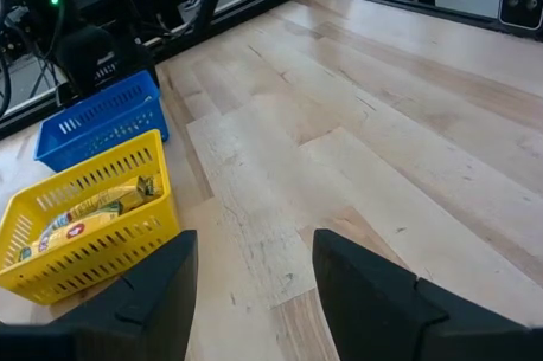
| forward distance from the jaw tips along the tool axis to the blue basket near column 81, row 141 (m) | 0.302 |
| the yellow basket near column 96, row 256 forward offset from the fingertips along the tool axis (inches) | 6.0 |
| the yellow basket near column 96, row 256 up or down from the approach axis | down |
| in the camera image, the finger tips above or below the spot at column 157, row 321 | above |
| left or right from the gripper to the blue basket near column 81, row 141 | left |
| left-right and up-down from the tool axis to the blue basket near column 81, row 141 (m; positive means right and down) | [-0.163, 0.049] |
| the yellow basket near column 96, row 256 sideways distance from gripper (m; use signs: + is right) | -0.105 |
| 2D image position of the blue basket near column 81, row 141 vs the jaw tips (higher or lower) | higher |
